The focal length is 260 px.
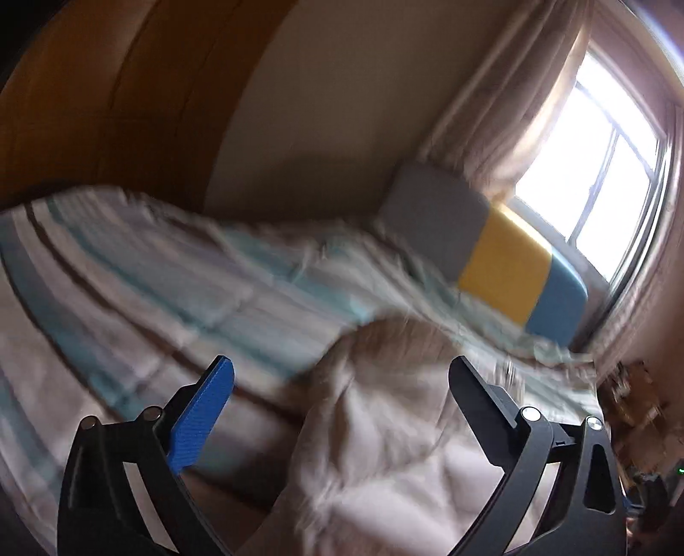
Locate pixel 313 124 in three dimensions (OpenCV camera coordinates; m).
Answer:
(-0.147, -0.780, 1.107)

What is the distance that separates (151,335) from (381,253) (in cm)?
64.0

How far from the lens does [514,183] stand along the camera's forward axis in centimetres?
92.2

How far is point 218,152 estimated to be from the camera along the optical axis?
124.6 centimetres

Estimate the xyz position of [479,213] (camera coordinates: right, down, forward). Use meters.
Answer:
(0.497, -0.268, 0.864)

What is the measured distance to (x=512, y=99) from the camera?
69.3cm

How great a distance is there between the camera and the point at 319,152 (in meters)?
1.15

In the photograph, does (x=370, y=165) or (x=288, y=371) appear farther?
(x=370, y=165)

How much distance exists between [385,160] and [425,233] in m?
0.45

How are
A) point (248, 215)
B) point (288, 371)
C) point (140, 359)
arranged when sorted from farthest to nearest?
point (248, 215), point (288, 371), point (140, 359)

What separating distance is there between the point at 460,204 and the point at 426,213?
13.9cm

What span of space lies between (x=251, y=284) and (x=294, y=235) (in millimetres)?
338

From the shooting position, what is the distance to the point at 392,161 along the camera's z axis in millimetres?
1090

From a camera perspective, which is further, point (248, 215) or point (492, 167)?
point (248, 215)

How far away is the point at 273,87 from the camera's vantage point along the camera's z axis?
3.478 ft

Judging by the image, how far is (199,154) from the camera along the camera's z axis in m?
1.12

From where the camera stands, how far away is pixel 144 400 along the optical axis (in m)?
0.15

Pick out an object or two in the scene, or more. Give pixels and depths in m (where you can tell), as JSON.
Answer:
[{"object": "striped duvet", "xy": [128, 273], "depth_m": 0.240}, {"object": "cream quilted puffer jacket", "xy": [384, 435]}]
